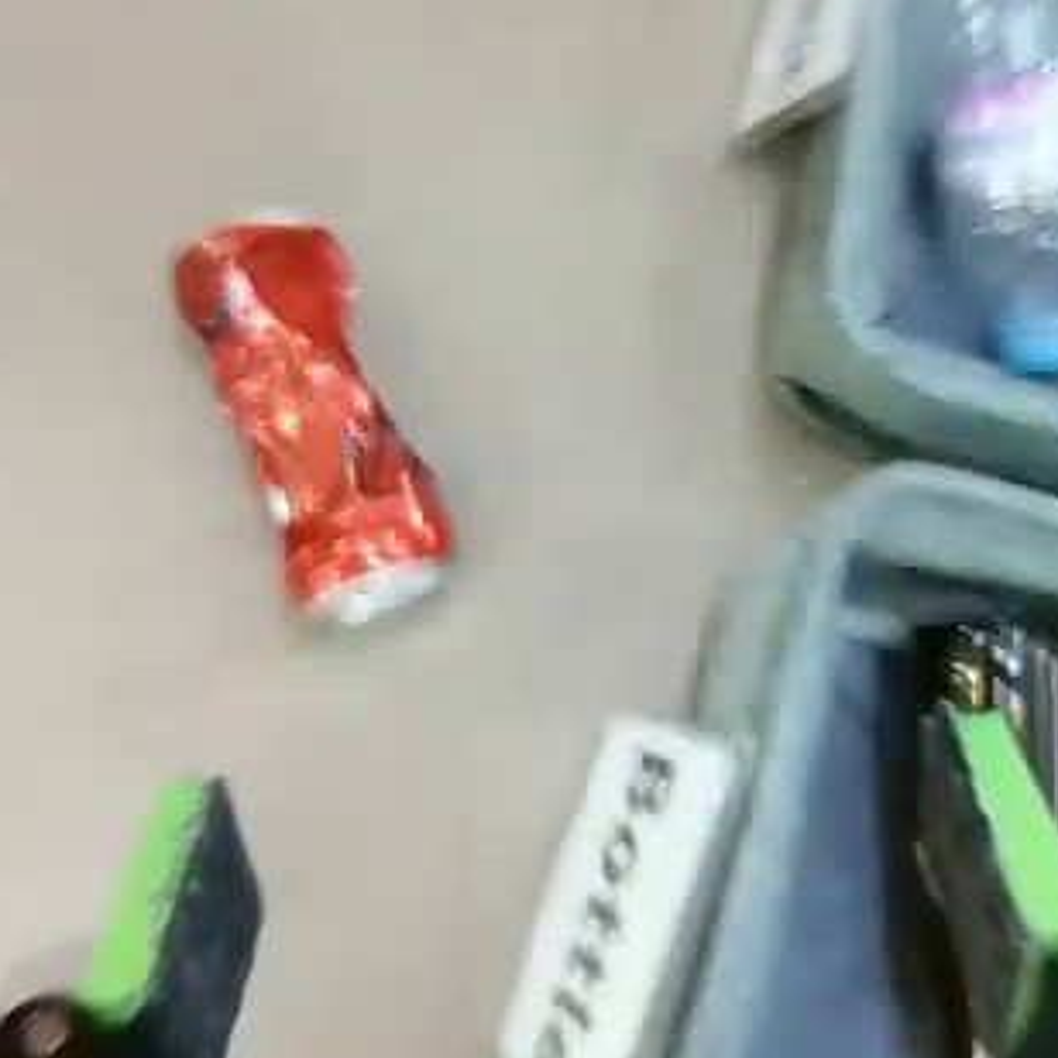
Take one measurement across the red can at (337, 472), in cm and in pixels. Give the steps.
Real size ≈ 12.3 cm
Edge pixels: (240, 224), (391, 608)
Apparent size = √((391 - 240)² + (608 - 224)²) = 413 px
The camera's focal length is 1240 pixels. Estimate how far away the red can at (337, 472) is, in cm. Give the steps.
Depth = focal length × real size / apparent size = 1240 × 12.3 / 413 = 36.9 cm
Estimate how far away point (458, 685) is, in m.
0.380
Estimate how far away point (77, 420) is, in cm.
39.3
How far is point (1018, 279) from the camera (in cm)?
39.3
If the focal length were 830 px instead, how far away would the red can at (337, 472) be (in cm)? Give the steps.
Depth = focal length × real size / apparent size = 830 × 12.3 / 413 = 24.7 cm
